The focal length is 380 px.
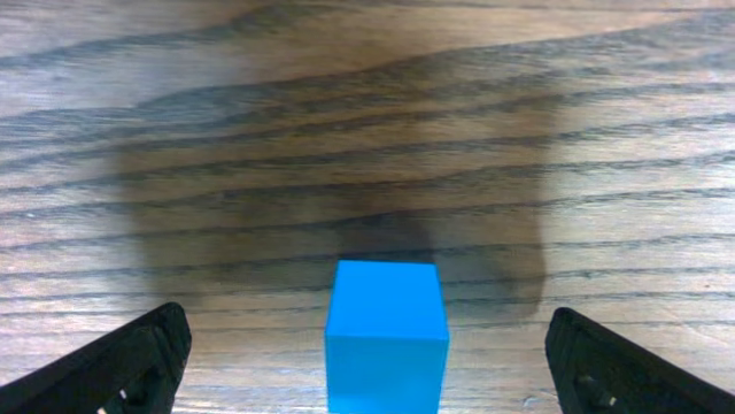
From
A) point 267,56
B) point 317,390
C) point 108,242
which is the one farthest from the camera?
point 317,390

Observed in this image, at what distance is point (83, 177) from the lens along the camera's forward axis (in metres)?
0.090

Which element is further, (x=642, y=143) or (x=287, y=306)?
(x=287, y=306)

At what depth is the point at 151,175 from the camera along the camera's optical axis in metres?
0.089

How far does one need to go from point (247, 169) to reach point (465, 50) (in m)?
0.054

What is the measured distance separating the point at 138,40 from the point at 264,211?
0.044 meters

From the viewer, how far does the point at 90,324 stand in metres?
0.111

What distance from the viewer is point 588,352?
8.0 centimetres

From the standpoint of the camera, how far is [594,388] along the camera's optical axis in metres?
0.085

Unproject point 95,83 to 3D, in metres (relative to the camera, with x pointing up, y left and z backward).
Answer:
(0.027, 0.058, -0.080)

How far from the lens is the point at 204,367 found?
0.118 m

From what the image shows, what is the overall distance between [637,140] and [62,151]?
0.130 m

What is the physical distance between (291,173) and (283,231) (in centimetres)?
1.6

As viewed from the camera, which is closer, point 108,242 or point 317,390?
point 108,242

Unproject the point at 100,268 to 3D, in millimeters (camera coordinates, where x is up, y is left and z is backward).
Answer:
(-16, 73, -102)

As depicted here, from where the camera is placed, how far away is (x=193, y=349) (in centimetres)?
11.5

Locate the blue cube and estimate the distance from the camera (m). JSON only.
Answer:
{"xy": [387, 328], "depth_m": 0.078}

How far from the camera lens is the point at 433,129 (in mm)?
82
